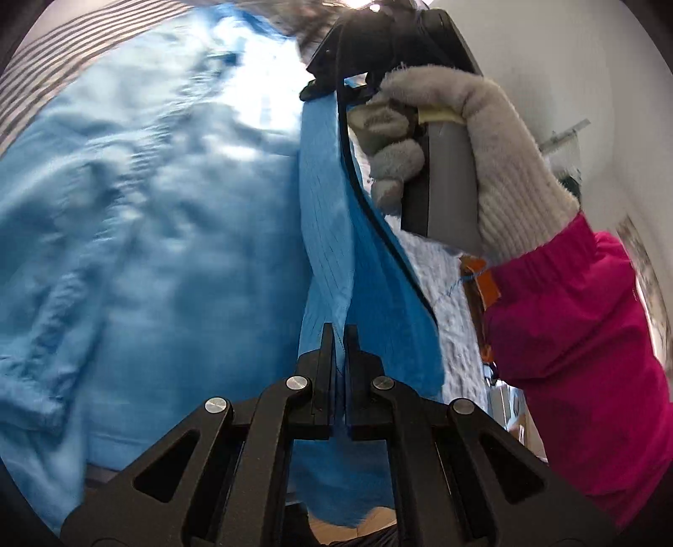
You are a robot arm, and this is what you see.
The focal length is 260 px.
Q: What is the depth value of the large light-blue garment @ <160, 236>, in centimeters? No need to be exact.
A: I'd estimate 15 cm.
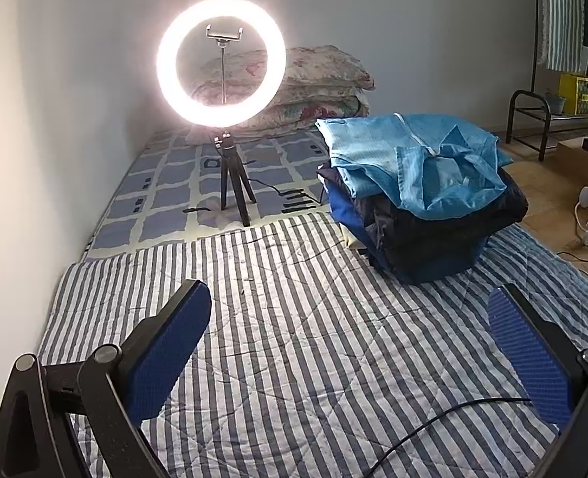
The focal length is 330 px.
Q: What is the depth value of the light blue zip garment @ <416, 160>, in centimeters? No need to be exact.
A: I'd estimate 49 cm.
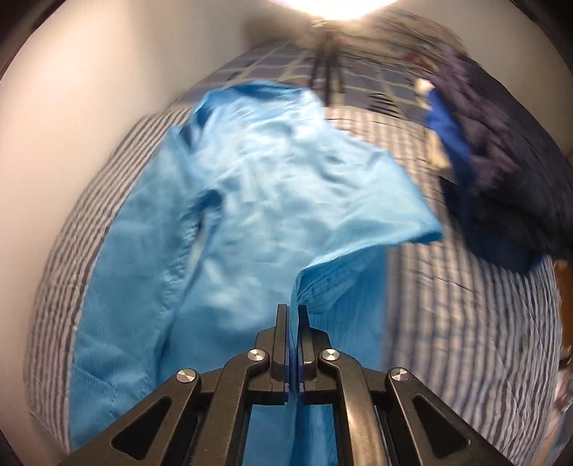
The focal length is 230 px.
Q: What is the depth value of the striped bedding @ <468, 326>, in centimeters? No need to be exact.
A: I'd estimate 17 cm.
